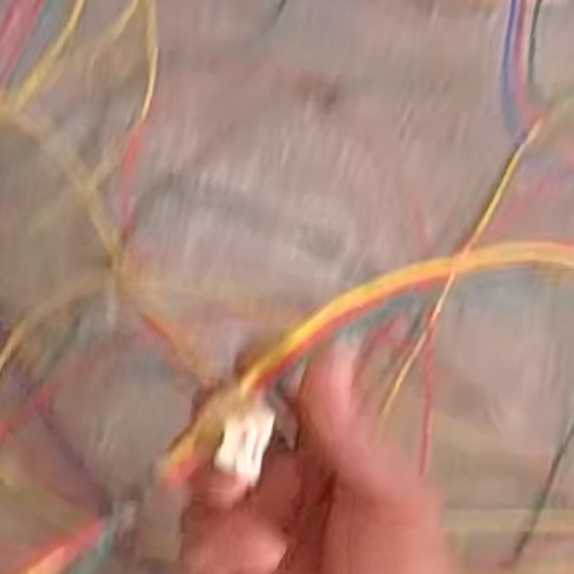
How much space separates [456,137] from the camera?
2.702 ft

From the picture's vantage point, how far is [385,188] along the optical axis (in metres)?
0.811

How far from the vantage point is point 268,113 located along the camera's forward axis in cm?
81.7

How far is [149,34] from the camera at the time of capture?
30.33 inches

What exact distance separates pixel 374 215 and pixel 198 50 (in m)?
0.184

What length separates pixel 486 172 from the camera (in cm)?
82.0

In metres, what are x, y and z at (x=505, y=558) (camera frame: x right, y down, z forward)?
(0.166, 0.205, 0.763)

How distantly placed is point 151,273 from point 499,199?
27.4cm

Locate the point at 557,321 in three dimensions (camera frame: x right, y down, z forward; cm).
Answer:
(20.7, 2.8, 80.0)

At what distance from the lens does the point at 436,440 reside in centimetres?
77.1

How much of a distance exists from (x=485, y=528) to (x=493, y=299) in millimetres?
174

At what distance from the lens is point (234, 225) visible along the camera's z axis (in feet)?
2.627

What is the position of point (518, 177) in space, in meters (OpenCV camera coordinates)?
(0.179, -0.082, 0.824)

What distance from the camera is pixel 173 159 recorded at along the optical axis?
2.629 ft

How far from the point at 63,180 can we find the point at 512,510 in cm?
41.7

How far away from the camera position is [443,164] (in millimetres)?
820

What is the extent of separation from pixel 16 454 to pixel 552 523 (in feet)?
1.314

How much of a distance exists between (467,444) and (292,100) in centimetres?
29.6
